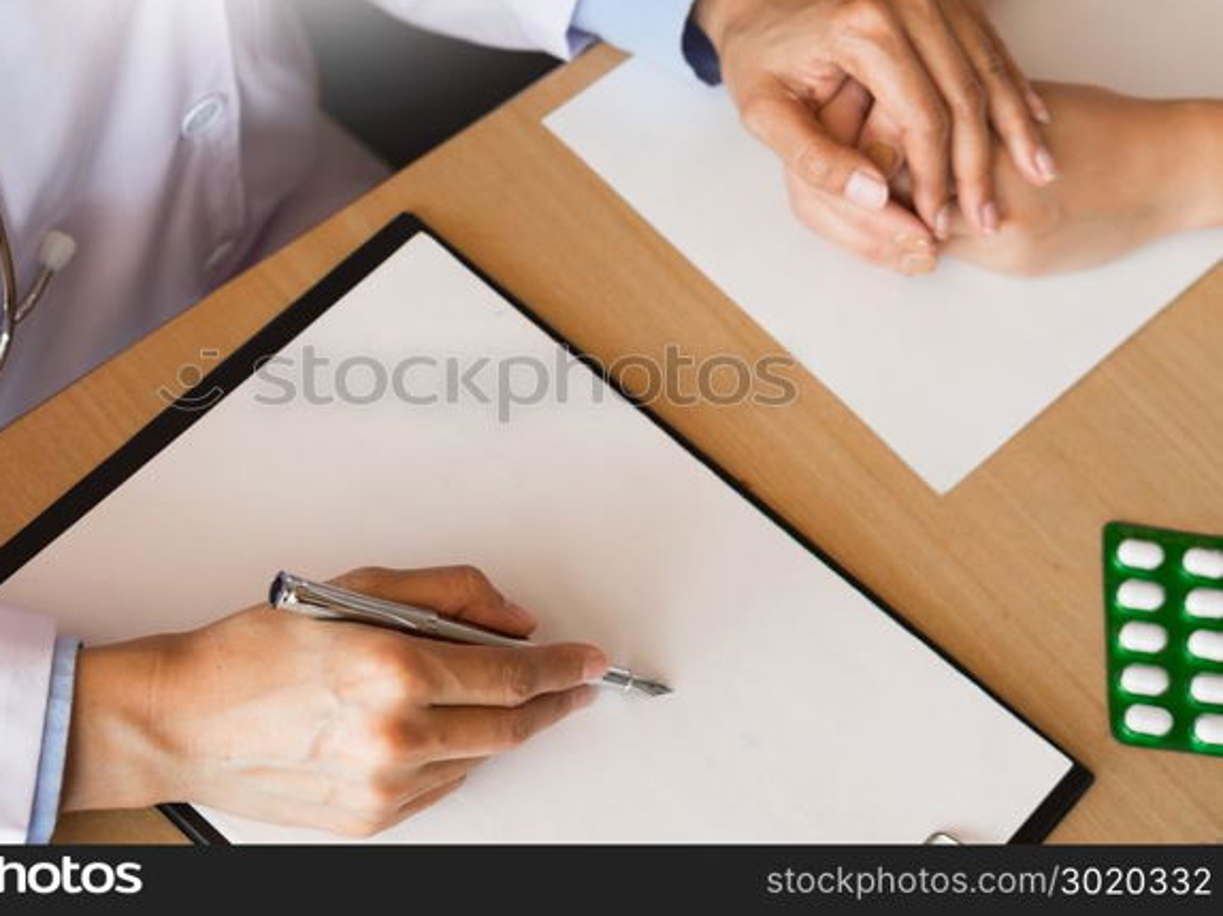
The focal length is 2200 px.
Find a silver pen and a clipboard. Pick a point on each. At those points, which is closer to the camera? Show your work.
Silver pen: at (414, 620), depth ~ 68.6 cm
Clipboard: at (614, 412), depth ~ 75.9 cm
Compare the depths: 68.6 < 75.9
Closer to the camera: silver pen
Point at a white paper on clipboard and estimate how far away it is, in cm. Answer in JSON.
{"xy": [584, 567], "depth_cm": 73.4}
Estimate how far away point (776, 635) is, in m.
0.727
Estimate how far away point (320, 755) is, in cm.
68.3
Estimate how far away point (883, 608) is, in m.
0.732
